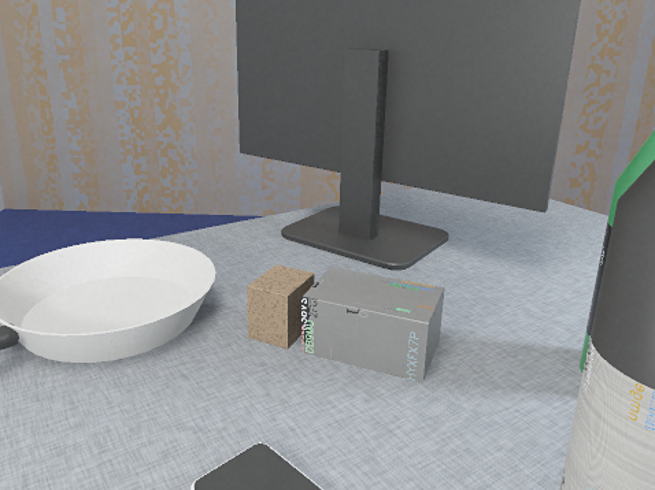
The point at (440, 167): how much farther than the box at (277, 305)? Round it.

The point at (440, 167) sits 20 centimeters further back.

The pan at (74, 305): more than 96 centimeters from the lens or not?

no

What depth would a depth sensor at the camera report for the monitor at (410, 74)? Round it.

Estimated at 76 centimeters.

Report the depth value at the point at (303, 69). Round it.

Estimated at 85 centimeters.

